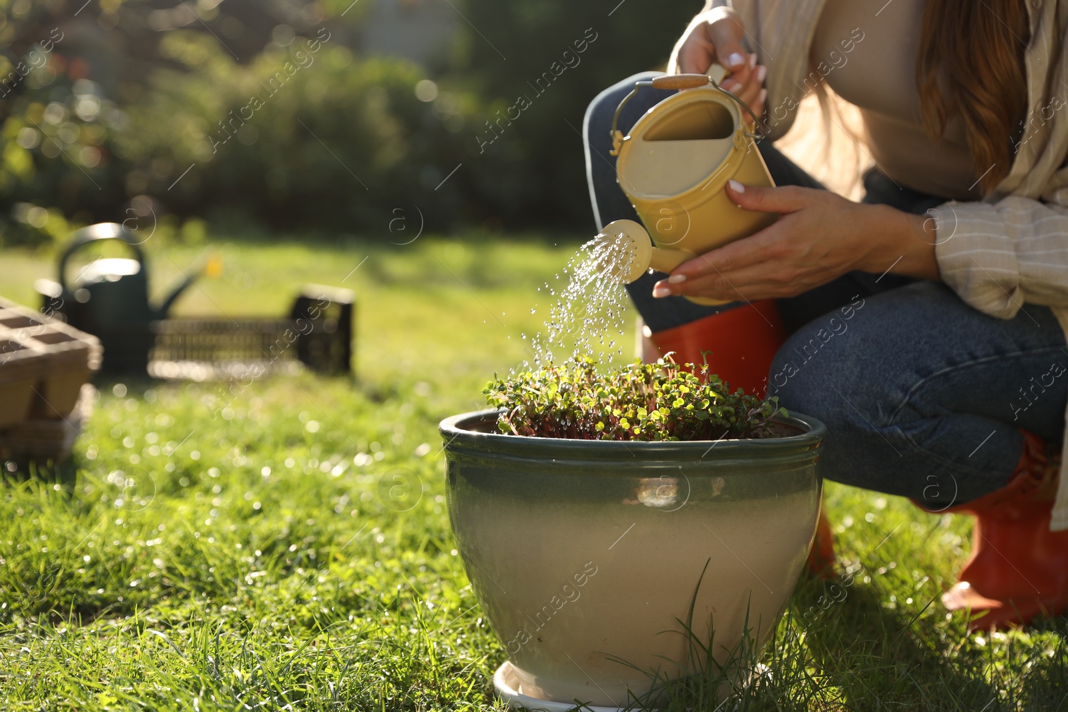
Query: Does the green watering can in background at x=109, y=299 lie farther from the camera than the yellow watering can at x=683, y=176?
(A) Yes
(B) No
Result: A
Query: Does the glazed pot rim lie farther from the camera than the spot at pixel x=9, y=354?
(A) No
(B) Yes
Result: A
Query: Does the spot at pixel x=842, y=58 lie farther from the camera than the spot at pixel x=677, y=172?
(A) Yes
(B) No
Result: A
